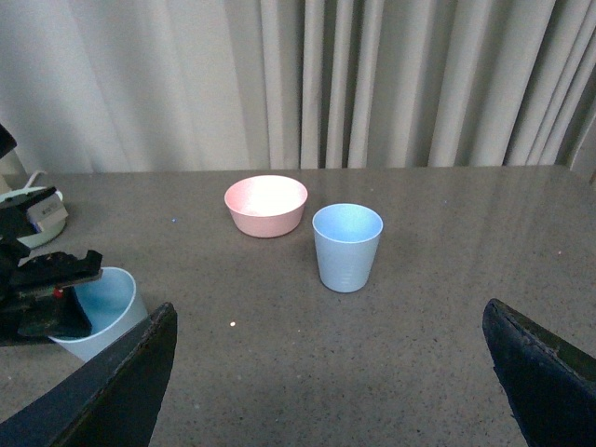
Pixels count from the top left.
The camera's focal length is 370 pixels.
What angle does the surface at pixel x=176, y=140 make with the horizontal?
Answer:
about 86°
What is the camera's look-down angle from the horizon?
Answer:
about 33°
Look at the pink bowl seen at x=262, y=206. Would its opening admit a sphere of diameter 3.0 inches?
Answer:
yep
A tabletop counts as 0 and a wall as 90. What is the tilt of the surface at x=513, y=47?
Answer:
about 86°
